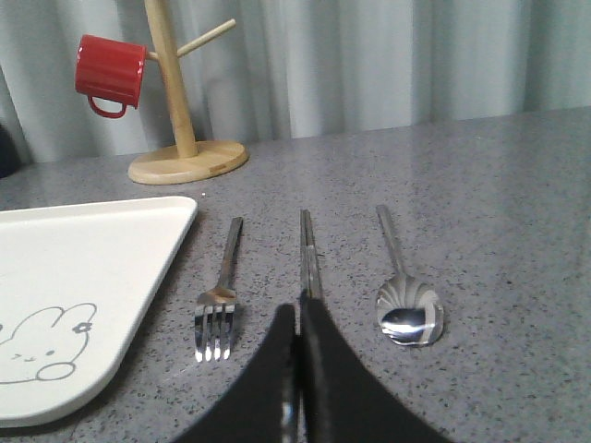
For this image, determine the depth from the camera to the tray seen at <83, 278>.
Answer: About 13.4 in.
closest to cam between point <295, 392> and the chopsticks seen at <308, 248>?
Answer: Point <295, 392>, it seems.
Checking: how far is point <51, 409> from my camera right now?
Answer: Its depth is about 8.1 in.
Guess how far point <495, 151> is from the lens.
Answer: It's roughly 20.2 in from the lens.
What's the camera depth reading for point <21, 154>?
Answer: That's 26.5 in.
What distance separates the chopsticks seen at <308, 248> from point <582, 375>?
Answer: 7.4 in
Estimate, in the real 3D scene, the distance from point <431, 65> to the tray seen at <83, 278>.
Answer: roughly 20.8 in
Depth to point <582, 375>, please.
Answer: I'd say 8.4 in.
